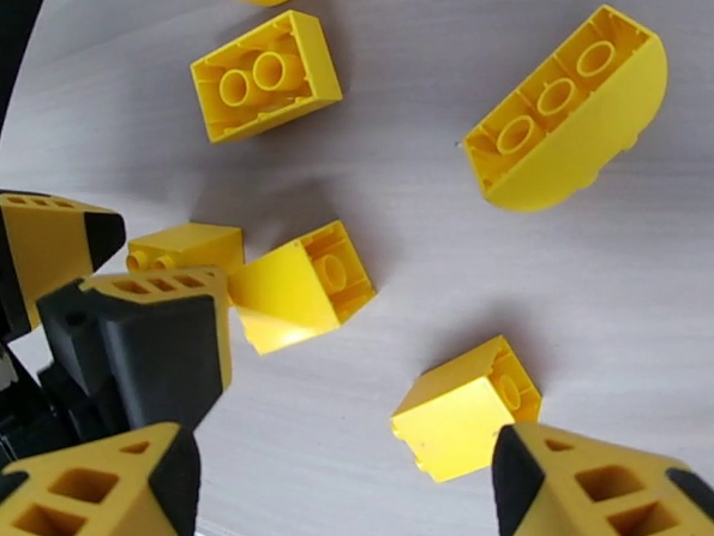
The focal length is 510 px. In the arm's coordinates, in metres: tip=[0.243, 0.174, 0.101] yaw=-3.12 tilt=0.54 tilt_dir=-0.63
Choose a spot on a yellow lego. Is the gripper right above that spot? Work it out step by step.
Yellow lego: pixel (582, 109)
Going straight down, the gripper lands at: (477, 304)
Offset right in the image ≈ 0.033 m
Offset up in the image ≈ 0.066 m
Image right, in the arm's axes = (cos(yaw), sin(yaw)) = (cos(-3.12), sin(-3.12)) = (-1.000, -0.022)
Image up, in the arm's axes = (-sin(yaw), cos(yaw)) = (0.022, -1.000)
Move = offset right × image right + offset up × image up = 0.033 × (-1.000, -0.022) + 0.066 × (0.022, -1.000) = (-0.032, -0.067) m
New position = tip + move = (0.243, 0.174) + (-0.032, -0.067) = (0.211, 0.107) m
Length of the move = √((-0.032)² + (-0.067)²) = 0.074 m
Lined up (within 0.02 m)? 0.074 ≥ 0.02, so no
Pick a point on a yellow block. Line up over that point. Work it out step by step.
Yellow block: pixel (303, 290)
Going straight down, the gripper lands at: (477, 304)
Offset right in the image ≈ -0.051 m
Offset up in the image ≈ 0.009 m
Image right, in the arm's axes = (cos(yaw), sin(yaw)) = (cos(-3.12), sin(-3.12)) = (-1.000, -0.022)
Image up, in the arm's axes = (-sin(yaw), cos(yaw)) = (0.022, -1.000)
Move = offset right × image right + offset up × image up = -0.051 × (-1.000, -0.022) + 0.009 × (0.022, -1.000) = (0.051, -0.008) m
New position = tip + move = (0.243, 0.174) + (0.051, -0.008) = (0.294, 0.166) m
Length of the move = √(0.051² + (-0.008)²) = 0.052 m
Lined up before moving (within 0.02 m)? 0.052 ≥ 0.02, so no
